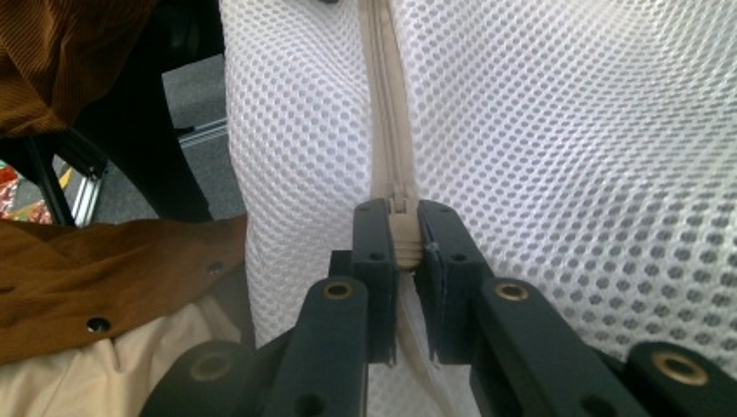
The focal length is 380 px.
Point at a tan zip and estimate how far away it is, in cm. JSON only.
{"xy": [391, 183], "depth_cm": 11.1}
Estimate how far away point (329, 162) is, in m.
0.117
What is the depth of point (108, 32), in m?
0.233
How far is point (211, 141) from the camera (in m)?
1.340
